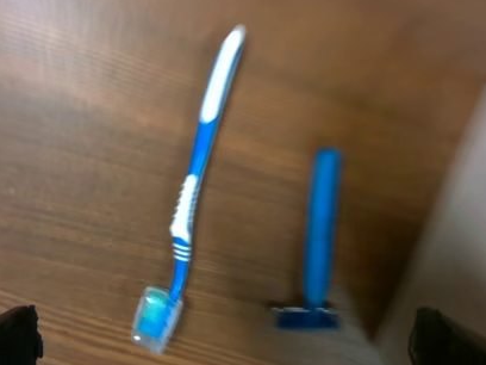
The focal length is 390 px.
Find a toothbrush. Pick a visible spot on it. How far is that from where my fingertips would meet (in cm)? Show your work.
Where the fingertips would meet: pixel (222, 326), depth ≈ 9.5 cm
Toothbrush: pixel (161, 302), depth ≈ 22.4 cm
Forward = object depth - fingertip depth = 22.4 - 9.5 = 12.9 cm
Right of the fingertips ≈ -3.7 cm
Down from the fingertips ≈ 3.2 cm
Distance = sqrt(forward^2 + right^2 + down^2) = sqrt(12.9^2 + (-3.7)^2 + 3.2^2) = 13.8 cm
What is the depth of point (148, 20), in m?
0.198
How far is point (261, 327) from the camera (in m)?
0.241
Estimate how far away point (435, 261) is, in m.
0.222
